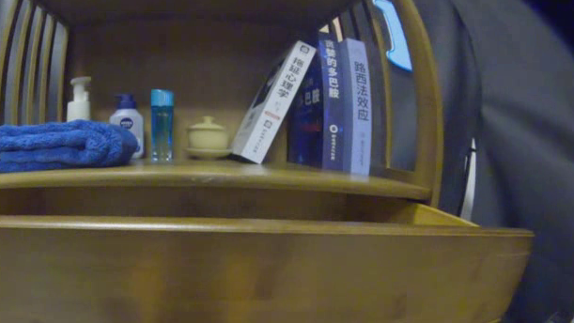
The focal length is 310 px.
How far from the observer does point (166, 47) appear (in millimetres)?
574

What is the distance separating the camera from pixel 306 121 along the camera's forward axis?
1.774 ft

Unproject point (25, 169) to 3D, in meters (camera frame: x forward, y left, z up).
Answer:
(0.248, 0.275, 0.010)

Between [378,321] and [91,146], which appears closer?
[378,321]

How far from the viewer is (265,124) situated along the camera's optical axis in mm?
457

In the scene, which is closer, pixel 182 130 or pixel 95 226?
pixel 95 226

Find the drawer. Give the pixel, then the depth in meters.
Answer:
(191, 285), 0.120 meters

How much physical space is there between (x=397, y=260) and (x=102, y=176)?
23.5 cm

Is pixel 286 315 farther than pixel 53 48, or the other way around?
pixel 53 48

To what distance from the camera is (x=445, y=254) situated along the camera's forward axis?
6.49 inches

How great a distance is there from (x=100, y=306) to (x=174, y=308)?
0.04 metres

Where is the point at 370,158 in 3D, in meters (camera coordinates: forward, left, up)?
(0.469, -0.130, 0.012)

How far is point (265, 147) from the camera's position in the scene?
456mm

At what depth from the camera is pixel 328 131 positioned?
0.48 meters

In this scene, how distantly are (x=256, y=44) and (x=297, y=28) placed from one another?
11.8 cm

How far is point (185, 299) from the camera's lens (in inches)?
4.69

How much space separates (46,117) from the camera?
42.4 cm

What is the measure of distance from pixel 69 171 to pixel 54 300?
0.19 meters
